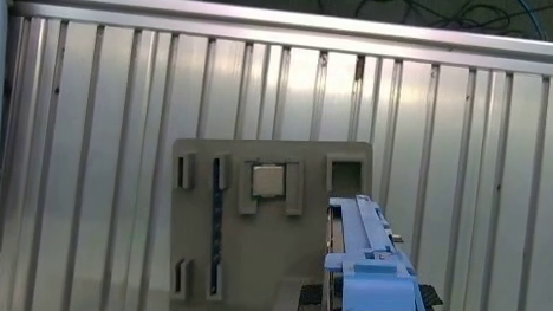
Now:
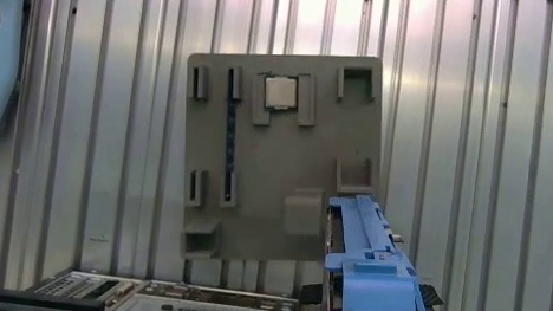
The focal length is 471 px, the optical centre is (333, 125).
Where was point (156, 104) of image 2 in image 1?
[141, 189]
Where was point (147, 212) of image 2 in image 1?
[132, 300]
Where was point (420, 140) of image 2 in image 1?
[411, 226]
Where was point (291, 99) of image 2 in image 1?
[278, 187]
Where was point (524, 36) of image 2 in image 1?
[518, 117]
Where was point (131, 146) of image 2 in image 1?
[116, 232]
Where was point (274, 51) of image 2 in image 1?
[262, 135]
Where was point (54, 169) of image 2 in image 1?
[37, 256]
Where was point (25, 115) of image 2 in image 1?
[7, 200]
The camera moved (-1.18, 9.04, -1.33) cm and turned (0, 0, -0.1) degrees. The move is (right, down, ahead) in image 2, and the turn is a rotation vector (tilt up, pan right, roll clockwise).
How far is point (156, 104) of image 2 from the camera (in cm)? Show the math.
Match in image 1: (141, 189)
Lens distortion: small
Corrected for the turn = (141, 189) rotated by (0, 0, 0.1) degrees = (141, 189)
Shift in y = 189 - 104 = 85 px
Pixels from centre = 189 - 125 = 64 px
Depth = (focal length * move down - pixels from centre * move ahead) / shift = (471 * 9.04 - 64 * (-1.33)) / 85 = (4257.84 - (-85.12)) / 85 = 4342.96 / 85 = 51.1 cm
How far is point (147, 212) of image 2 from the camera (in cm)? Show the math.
Match in image 1: (132, 300)
Lens distortion: small
Corrected for the turn = (132, 300) rotated by (0, 0, 0.1) degrees = (132, 300)
Shift in y = 300 - 212 = 88 px
Pixels from centre = 300 - 125 = 175 px
Depth = (focal length * move down - pixels from centre * move ahead) / shift = (471 * 9.04 - 175 * (-1.33)) / 88 = (4257.84 - (-232.75)) / 88 = 4490.59 / 88 = 51.0 cm
